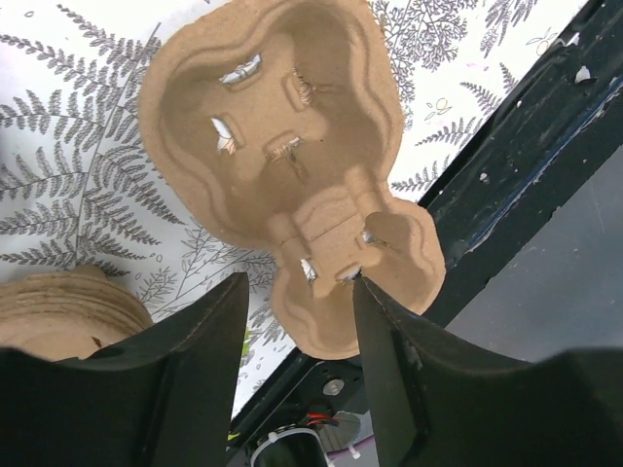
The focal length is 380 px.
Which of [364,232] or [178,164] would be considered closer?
[178,164]

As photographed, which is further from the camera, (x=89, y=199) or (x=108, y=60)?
(x=89, y=199)

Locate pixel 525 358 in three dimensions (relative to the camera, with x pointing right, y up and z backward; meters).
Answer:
(0.263, -0.145, -0.450)

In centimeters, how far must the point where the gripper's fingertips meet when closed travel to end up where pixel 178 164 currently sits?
6.8

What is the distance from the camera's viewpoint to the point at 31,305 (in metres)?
0.14

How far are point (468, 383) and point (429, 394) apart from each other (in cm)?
1.7

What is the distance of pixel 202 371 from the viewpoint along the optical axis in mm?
85

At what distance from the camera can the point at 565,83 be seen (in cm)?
25.6

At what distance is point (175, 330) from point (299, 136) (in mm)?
146

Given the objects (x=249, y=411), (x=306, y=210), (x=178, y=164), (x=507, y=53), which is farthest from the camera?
(x=249, y=411)

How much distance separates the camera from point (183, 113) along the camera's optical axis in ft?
0.52

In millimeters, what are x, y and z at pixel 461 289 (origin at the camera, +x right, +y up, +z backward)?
(138, -46, -332)

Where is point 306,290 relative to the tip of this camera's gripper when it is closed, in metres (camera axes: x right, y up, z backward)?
(0.003, -0.014, -0.082)

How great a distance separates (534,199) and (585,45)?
11.1 centimetres

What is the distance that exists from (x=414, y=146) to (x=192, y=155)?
143mm

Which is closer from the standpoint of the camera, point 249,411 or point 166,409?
point 166,409

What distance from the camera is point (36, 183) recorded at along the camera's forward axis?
0.18m

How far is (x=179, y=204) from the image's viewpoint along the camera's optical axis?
0.682 feet

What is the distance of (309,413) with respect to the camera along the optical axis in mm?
349

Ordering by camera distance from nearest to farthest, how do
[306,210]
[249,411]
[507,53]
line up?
1. [306,210]
2. [507,53]
3. [249,411]

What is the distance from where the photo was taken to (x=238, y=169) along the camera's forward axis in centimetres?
20.7

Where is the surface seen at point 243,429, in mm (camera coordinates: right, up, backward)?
(-53, -171, -337)

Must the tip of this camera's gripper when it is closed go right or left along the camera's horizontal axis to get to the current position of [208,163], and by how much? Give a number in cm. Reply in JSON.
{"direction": "left", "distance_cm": 4.0}

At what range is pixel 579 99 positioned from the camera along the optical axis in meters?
0.27

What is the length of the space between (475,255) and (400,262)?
10.1 cm

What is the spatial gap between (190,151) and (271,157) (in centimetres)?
6.0

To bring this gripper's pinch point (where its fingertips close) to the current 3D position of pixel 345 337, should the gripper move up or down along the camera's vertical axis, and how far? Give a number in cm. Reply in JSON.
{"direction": "down", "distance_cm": 4.9}
